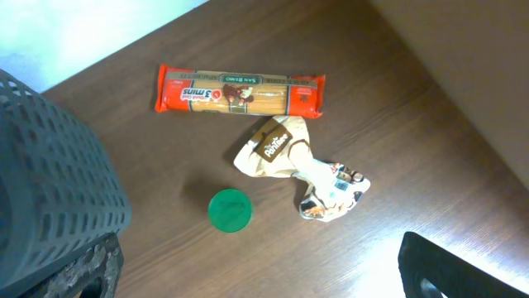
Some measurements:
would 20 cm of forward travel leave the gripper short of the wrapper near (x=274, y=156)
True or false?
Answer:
True
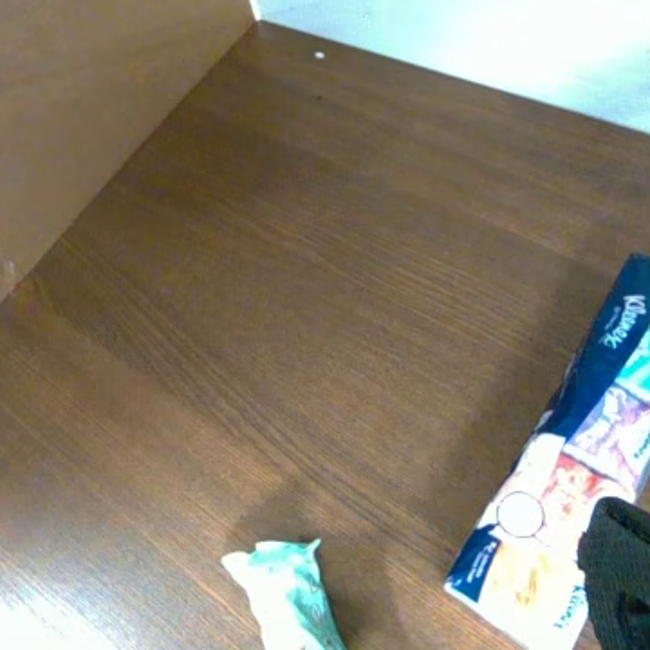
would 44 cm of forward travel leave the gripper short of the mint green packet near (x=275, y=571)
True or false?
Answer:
False
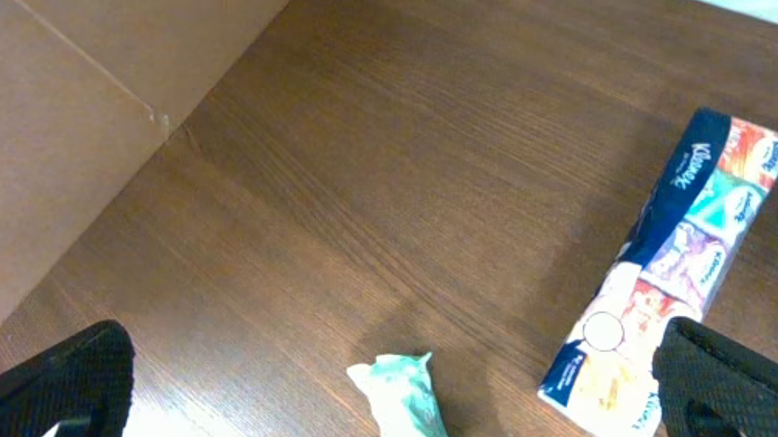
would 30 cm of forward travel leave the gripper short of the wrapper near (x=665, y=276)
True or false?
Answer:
False
